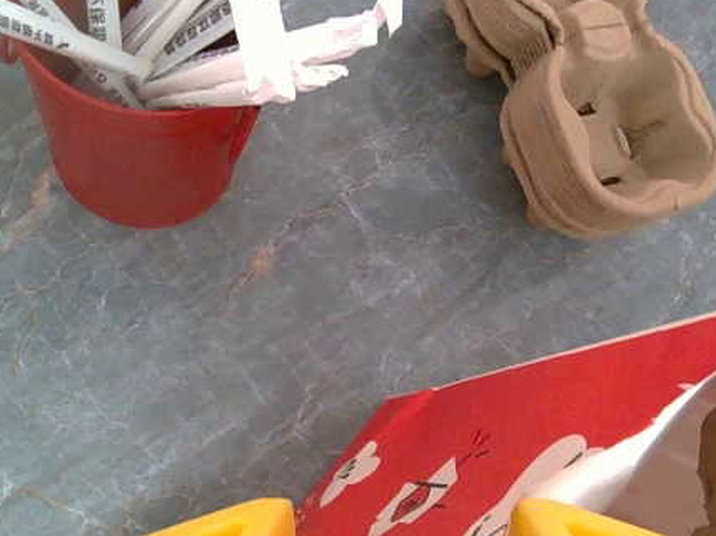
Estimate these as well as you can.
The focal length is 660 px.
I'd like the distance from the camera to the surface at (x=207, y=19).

Depth: 276 millimeters.

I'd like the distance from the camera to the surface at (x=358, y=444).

Depth: 320 millimeters.

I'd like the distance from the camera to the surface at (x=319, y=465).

Depth: 330 millimeters.

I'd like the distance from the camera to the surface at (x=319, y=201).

Depth: 375 millimeters.

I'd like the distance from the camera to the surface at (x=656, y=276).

Depth: 427 millimeters.

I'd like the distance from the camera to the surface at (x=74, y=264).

Depth: 328 millimeters.

